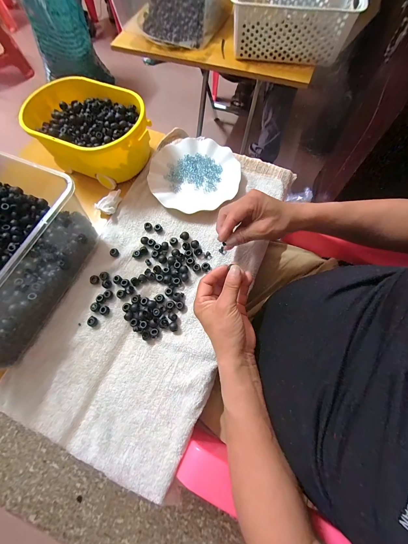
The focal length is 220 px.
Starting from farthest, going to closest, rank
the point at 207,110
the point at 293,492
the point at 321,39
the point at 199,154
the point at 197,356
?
the point at 207,110 > the point at 321,39 > the point at 199,154 > the point at 197,356 > the point at 293,492

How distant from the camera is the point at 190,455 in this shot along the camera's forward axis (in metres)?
0.310

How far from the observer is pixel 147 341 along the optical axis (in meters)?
0.360

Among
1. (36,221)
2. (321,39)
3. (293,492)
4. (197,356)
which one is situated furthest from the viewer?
(321,39)

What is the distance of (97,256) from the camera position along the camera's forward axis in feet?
1.339

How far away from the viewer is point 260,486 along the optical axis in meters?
0.242

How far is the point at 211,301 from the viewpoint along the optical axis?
325mm

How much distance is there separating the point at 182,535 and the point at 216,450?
1.997 feet

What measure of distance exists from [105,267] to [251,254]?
0.867ft

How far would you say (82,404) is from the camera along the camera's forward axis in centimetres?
33.3

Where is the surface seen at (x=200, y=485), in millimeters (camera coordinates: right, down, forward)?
(-4, 284, 297)

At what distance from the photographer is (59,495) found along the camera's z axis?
70.6 cm

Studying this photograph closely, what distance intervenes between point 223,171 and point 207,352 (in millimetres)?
355

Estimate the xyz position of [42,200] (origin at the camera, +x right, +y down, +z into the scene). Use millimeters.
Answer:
(-285, -126, 394)

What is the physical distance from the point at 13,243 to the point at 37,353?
192mm

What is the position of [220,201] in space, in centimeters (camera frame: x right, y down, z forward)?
(3.2, -13.5, 42.8)

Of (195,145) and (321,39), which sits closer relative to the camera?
(195,145)

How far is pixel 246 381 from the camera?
0.285 m

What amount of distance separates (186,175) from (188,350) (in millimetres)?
347

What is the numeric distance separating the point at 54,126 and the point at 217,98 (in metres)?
1.196

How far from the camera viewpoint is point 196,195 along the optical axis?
1.495 ft

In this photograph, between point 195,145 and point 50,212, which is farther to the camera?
point 195,145

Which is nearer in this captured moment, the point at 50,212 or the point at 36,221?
the point at 50,212
